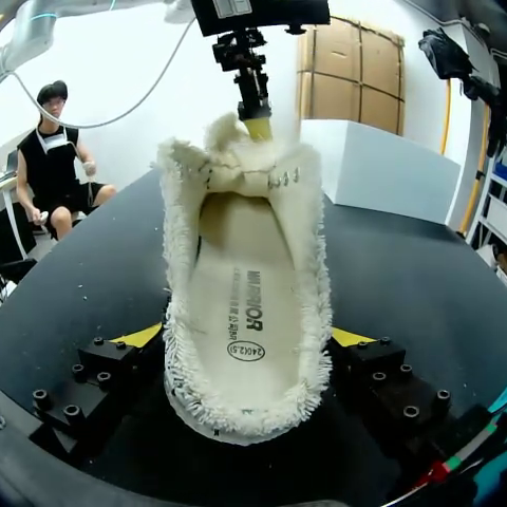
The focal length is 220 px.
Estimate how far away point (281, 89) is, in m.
1.19
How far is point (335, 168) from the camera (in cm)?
33.7
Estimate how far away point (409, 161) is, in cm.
28.4
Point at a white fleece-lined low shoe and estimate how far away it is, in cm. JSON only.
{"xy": [248, 316], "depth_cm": 11.4}
